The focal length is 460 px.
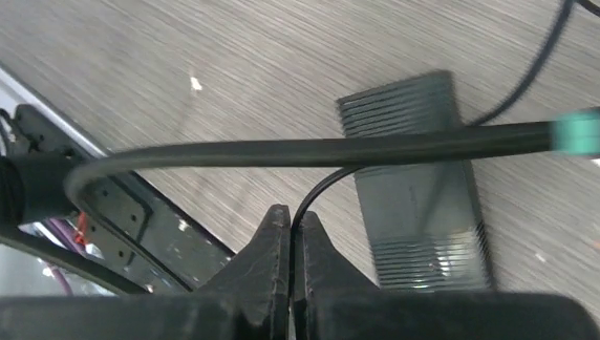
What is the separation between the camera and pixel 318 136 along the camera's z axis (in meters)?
0.312

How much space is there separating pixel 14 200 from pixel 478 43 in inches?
14.00

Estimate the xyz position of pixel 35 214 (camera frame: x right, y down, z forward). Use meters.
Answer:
(-0.219, 0.037, 0.375)

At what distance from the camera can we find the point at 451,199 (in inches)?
10.57

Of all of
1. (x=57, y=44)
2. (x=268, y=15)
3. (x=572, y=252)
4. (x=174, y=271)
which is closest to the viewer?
(x=572, y=252)

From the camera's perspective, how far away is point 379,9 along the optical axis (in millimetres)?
281

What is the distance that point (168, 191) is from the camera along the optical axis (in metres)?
0.385

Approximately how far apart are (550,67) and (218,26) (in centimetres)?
22.5

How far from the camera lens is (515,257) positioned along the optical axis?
262mm

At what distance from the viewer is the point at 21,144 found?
1.496 feet

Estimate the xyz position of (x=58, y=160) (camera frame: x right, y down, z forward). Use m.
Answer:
(-0.215, -0.009, 0.403)

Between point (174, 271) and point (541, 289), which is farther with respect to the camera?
point (174, 271)

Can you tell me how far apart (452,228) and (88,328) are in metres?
0.262

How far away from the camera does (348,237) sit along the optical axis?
0.311m

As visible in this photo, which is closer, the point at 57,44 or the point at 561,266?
the point at 561,266

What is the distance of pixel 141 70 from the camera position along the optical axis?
1.254 ft

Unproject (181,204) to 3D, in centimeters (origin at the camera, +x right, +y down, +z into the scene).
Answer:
(-9.8, 2.8, 37.9)

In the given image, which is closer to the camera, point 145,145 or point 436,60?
point 436,60

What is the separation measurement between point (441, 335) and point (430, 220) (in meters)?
0.255

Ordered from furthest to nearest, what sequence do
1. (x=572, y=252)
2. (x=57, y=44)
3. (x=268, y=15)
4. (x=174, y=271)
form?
(x=57, y=44)
(x=174, y=271)
(x=268, y=15)
(x=572, y=252)

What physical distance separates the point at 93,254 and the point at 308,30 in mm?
295

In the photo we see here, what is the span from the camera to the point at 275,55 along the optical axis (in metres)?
0.320

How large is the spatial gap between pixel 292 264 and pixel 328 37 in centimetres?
22.9
